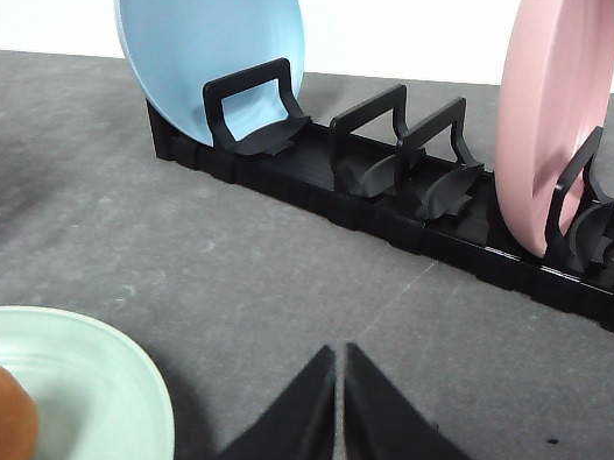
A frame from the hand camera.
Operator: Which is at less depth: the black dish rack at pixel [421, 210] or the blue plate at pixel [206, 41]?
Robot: The black dish rack
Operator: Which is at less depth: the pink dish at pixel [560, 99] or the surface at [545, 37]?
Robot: The surface at [545, 37]
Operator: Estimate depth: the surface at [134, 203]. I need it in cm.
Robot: Roughly 42.2 centimetres
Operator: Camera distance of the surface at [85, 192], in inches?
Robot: Roughly 17.1 inches
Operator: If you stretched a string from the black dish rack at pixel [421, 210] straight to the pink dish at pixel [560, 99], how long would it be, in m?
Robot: Roughly 0.122 metres
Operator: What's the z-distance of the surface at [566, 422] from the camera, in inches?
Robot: Roughly 9.6 inches
